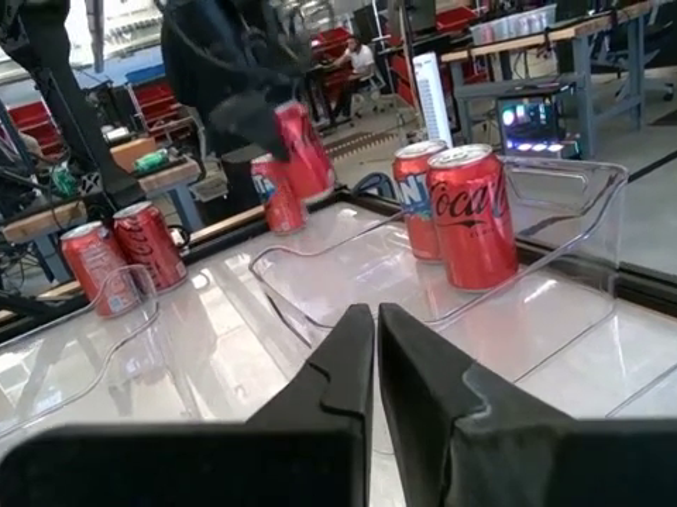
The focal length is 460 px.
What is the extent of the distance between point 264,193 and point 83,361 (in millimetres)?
340

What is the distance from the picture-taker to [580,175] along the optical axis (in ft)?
1.178

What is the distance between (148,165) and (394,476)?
246.8 centimetres

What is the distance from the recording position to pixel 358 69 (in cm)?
551.9

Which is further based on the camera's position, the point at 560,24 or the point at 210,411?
the point at 560,24

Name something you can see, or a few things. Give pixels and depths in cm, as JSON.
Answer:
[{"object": "lifted red can", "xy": [303, 148], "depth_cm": 61.3}]

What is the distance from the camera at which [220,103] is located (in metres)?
0.528

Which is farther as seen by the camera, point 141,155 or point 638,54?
point 638,54

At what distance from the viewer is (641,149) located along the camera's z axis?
3063 millimetres

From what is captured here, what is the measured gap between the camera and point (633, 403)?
0.274m

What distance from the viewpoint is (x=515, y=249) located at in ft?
1.493

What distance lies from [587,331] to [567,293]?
2.13 inches

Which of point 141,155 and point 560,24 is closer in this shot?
point 141,155

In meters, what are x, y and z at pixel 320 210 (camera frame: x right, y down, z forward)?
(-0.032, -0.076, 0.809)

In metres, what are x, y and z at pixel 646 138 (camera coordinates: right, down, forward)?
(2.172, -0.811, 3.223)

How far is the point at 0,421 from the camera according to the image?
451mm

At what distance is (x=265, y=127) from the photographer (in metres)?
0.556

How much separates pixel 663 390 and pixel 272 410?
303mm
